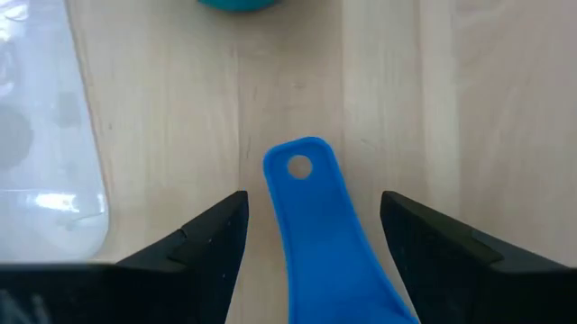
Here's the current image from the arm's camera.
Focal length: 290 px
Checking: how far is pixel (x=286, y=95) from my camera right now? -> 0.127 m
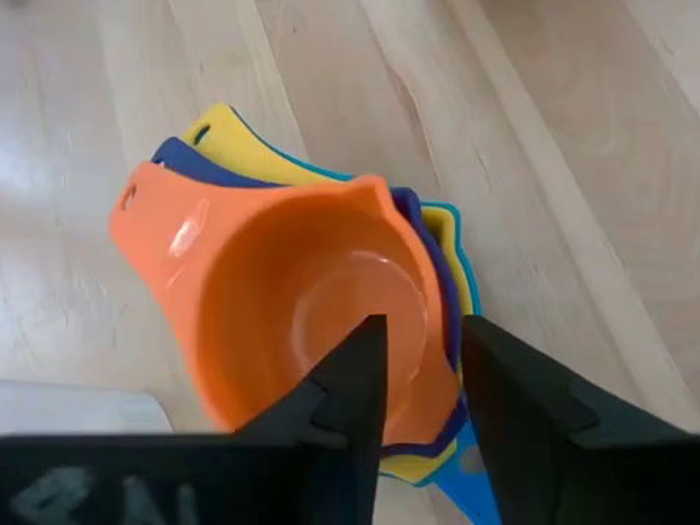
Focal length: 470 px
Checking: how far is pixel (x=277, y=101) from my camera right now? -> 0.226 m
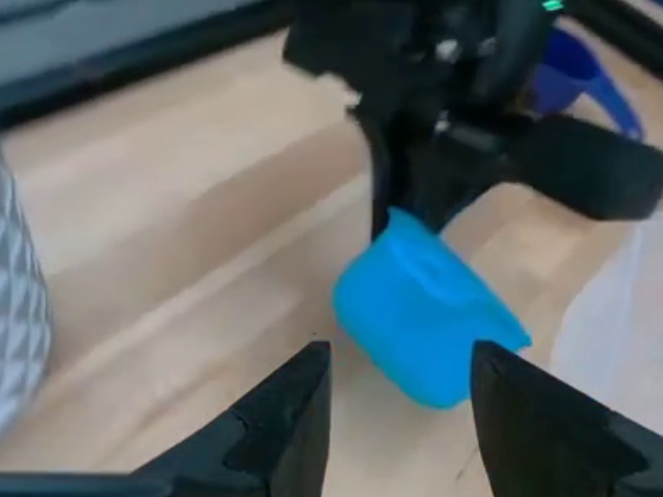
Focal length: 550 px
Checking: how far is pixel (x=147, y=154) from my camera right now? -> 0.341 m
